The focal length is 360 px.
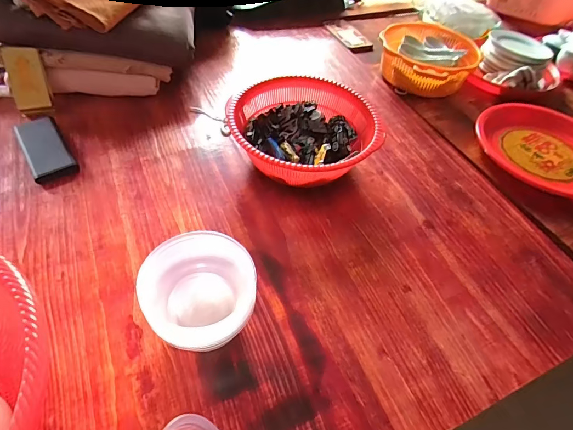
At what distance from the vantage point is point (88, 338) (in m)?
0.418

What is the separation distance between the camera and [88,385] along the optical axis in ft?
1.268

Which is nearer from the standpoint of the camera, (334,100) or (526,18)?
(334,100)

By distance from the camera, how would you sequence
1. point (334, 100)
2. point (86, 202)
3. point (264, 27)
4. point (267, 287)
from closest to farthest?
point (267, 287)
point (86, 202)
point (334, 100)
point (264, 27)

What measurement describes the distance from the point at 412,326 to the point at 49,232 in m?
0.504

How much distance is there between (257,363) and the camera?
0.415 metres

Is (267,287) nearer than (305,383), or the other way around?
(305,383)

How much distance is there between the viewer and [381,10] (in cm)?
105.2

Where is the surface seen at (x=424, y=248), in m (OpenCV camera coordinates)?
(0.203, 0.049, 0.536)

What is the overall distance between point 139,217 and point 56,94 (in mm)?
356

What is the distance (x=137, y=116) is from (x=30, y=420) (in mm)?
545

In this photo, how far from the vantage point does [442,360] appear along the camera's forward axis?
434mm

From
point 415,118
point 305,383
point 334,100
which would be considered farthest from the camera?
point 415,118

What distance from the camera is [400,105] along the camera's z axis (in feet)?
2.533

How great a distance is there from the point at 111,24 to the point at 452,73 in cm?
63.7

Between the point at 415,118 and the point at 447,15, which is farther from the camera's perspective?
the point at 447,15

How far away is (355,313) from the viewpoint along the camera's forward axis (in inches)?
18.26

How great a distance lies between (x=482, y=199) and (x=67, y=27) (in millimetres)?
752

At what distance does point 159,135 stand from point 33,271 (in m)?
0.300

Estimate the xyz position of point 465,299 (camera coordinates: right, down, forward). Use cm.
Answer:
(24.0, 11.3, 48.8)

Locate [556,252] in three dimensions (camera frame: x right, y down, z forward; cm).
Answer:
(40.6, 5.6, 54.8)

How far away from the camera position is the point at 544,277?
1.717ft

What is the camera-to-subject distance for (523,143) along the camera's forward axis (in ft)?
2.298
